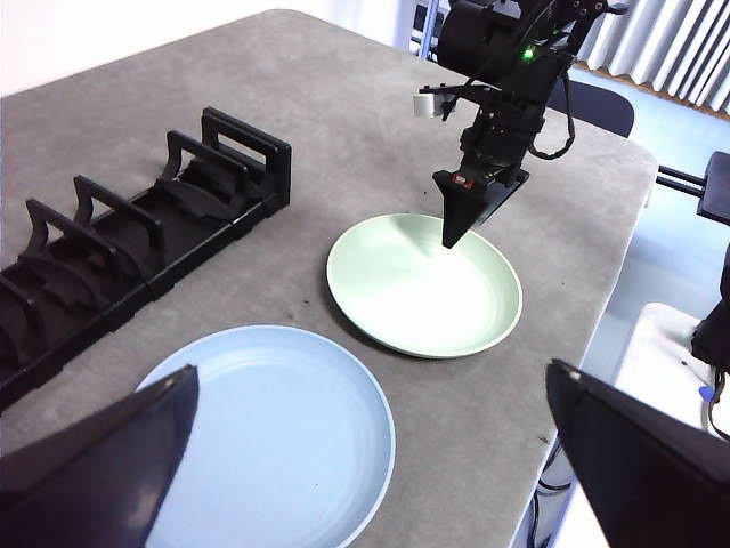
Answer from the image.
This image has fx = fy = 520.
deeper object, point [54, 180] vs the dark chair at [599, 109]: the dark chair at [599, 109]
the green plate at [399, 297] depth estimate: 52.8cm
farther from lens, point [587, 156] or point [188, 339]: point [587, 156]
which farther the blue plate at [275, 434] vs point [663, 80]: point [663, 80]
point [516, 482] range from camera: 40.9cm
point [538, 457] z-depth: 42.7cm
point [373, 376] depth from viewpoint: 43.0cm
distance point [54, 180] to the green plate at [399, 297]: 41.1cm
